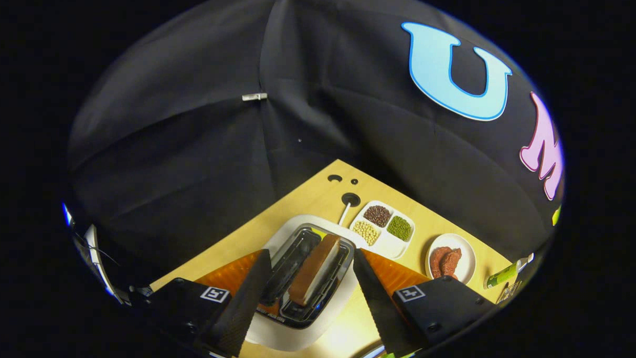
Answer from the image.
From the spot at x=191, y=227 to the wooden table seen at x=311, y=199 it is 55.9 cm.
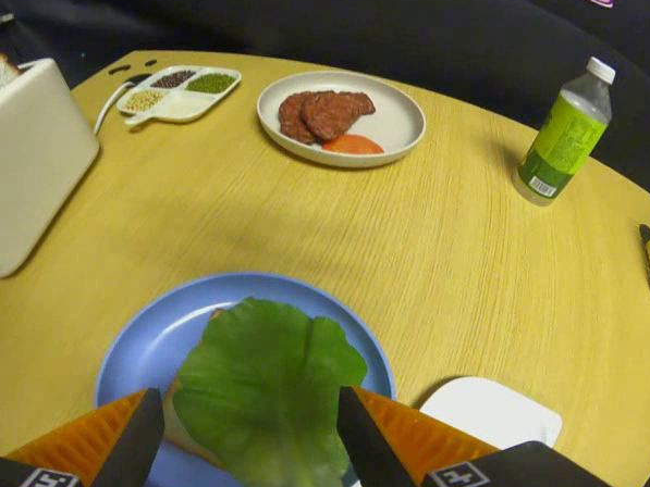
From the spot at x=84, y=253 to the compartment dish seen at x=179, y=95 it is 29.2 cm.
